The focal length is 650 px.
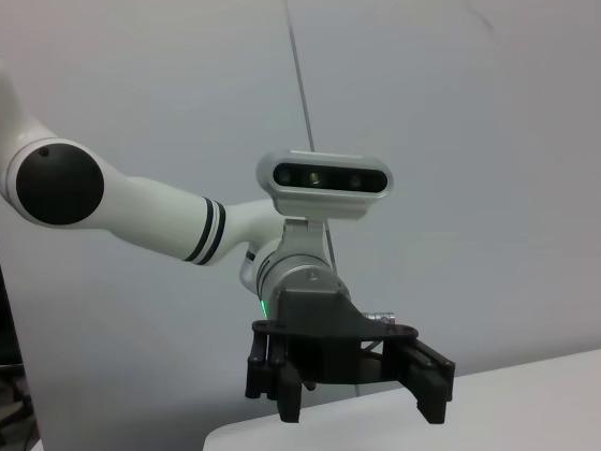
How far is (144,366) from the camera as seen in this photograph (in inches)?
32.58

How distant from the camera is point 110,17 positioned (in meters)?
0.786

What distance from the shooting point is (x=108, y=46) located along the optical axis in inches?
31.05

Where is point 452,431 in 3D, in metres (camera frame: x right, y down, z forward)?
(0.156, 0.212, 0.678)

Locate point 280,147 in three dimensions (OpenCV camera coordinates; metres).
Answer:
(-0.025, -0.098, 0.816)

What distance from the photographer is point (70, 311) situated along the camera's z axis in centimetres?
81.5

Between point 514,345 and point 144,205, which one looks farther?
point 514,345

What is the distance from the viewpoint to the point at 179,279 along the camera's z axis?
0.819m

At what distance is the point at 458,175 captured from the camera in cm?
83.6

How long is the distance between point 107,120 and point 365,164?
46.8cm

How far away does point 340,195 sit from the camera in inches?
17.07

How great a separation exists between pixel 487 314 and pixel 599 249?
0.167 metres

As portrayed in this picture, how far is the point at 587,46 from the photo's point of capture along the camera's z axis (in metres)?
0.831

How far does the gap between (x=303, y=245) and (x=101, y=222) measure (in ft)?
0.480

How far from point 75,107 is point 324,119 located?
0.306 meters

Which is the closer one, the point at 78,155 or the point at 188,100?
the point at 78,155

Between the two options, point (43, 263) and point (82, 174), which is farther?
point (43, 263)

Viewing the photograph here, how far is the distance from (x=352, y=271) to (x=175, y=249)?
38.7 centimetres

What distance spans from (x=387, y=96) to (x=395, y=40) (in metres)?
0.069

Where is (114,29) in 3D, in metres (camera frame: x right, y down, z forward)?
(-0.225, -0.237, 0.787)

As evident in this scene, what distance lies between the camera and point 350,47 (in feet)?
2.650
